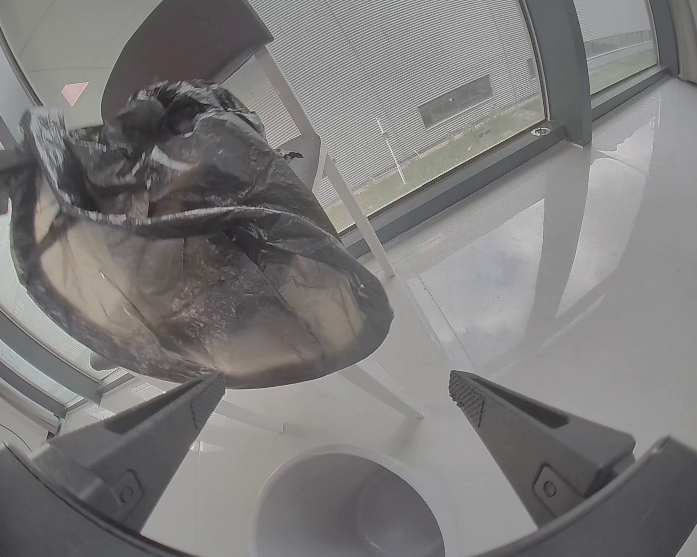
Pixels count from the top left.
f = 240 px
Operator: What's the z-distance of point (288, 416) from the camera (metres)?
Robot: approximately 0.529 metres
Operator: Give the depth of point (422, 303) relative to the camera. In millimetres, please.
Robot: approximately 550 millimetres
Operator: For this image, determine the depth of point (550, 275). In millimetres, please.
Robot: approximately 422 millimetres
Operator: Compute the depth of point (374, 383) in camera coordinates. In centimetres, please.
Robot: approximately 24.1 centimetres
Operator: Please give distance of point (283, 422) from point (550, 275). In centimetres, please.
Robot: approximately 69.0 centimetres
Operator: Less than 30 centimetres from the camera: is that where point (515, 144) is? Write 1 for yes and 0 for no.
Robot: 0
